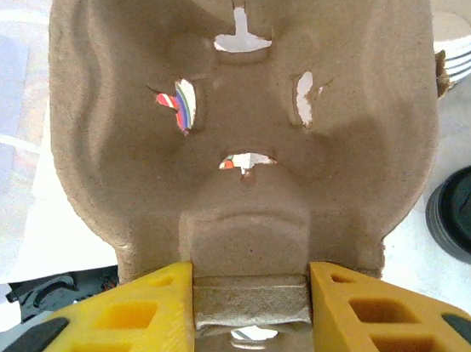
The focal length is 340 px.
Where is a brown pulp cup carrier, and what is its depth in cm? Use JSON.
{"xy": [138, 18], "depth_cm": 10.5}
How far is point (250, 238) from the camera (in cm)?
8.8
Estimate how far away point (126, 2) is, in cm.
10.0
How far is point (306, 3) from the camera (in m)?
0.11
